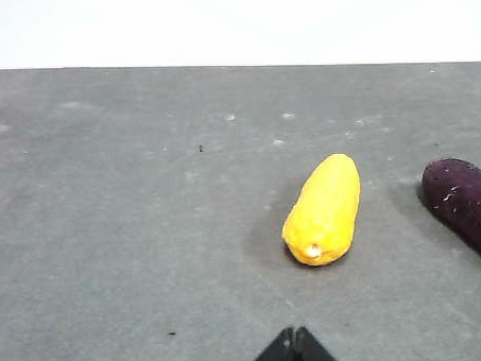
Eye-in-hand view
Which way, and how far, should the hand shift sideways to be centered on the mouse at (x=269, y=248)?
There isn't a mouse in this view.
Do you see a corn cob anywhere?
yes
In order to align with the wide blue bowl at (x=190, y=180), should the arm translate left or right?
I can't answer that: there isn't a wide blue bowl in the photo.
